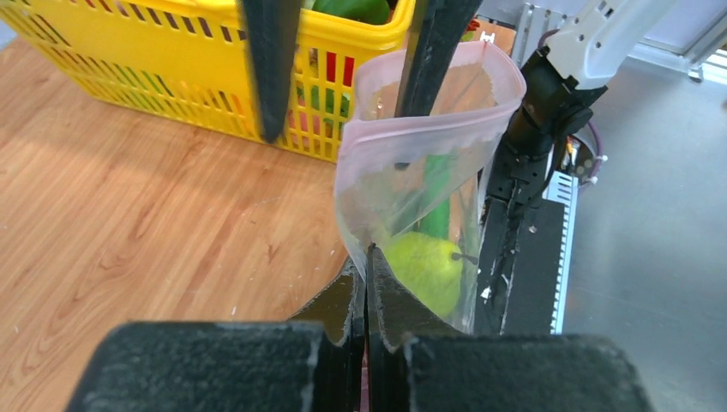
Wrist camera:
(1) Please determine whether the spot at pixel (213,248) is closer to the camera than the spot at pixel (686,98).
Solution: Yes
(2) Where along the depth axis is the spot at pixel (314,183), counting from the camera, in millimeters? Just the number.
Solution: 477
(3) camera to the spot at pixel (10,261) distance pls
(in millimeters) Just the number.
Solution: 408
(4) Identify the one closer to the camera: the spot at pixel (209,154) or the spot at pixel (230,292).
Solution: spot at pixel (230,292)
